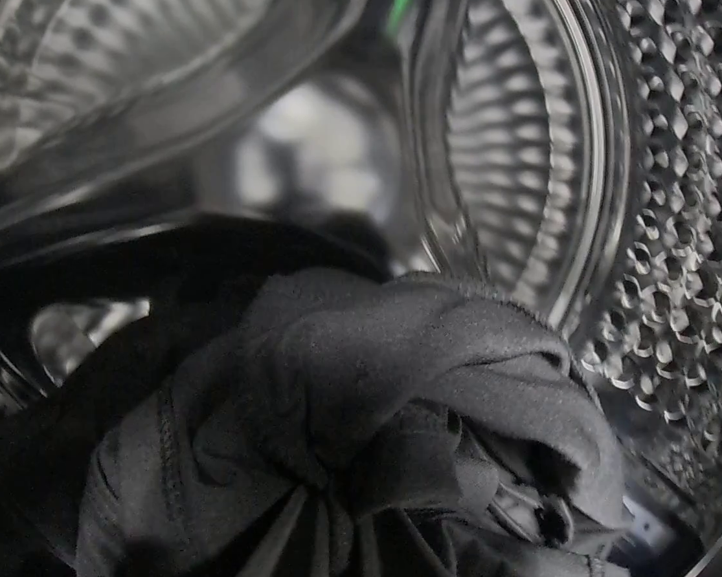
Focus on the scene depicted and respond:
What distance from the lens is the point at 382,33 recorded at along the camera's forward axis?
0.459ft

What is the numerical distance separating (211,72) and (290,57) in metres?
0.037

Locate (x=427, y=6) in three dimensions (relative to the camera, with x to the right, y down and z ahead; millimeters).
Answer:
(36, -143, 141)

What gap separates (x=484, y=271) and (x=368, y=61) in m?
0.149

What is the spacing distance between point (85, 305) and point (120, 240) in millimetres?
53

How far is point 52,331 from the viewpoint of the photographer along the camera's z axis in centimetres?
15.8

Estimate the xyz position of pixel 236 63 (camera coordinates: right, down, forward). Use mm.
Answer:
(-56, -105, 132)

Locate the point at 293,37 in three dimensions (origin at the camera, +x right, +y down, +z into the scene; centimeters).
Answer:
(-2.9, -11.7, 13.3)

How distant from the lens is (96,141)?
127 millimetres

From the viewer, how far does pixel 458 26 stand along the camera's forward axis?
0.153 meters

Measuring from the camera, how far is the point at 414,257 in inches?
7.66

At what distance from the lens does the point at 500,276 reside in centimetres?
23.7

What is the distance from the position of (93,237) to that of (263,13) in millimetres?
138

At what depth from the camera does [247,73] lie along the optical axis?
0.135 metres

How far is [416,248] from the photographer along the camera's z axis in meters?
0.195

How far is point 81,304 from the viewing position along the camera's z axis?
0.158m
